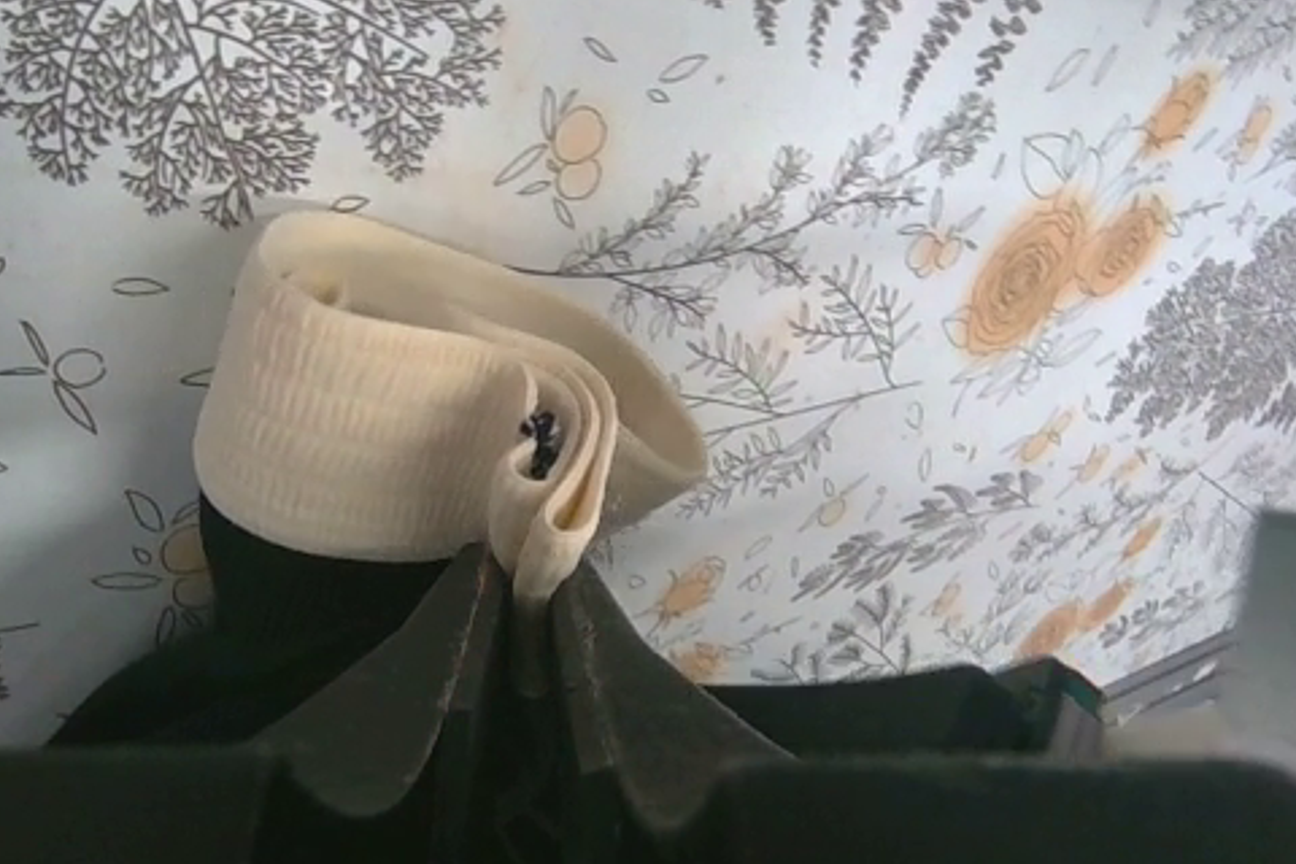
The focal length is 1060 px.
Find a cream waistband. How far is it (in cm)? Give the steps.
Location: (384, 368)
Opposite edges: (221, 347), (672, 498)
Apparent size = √((672 − 221)² + (498 − 347)²) = 476 px
Actual size ≈ 6.9 cm
Depth = focal length × actual size / apparent size = 1060 × 6.9 / 476 = 15.4 cm
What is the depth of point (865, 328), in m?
0.247
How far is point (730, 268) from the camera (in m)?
0.212
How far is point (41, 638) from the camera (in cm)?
17.5
